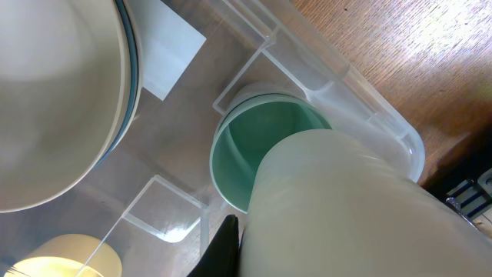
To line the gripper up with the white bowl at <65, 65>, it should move 150 mm left and 37 mm up.
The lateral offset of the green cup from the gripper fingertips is 26 mm right.
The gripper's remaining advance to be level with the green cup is 152 mm.
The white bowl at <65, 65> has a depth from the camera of 205 mm.
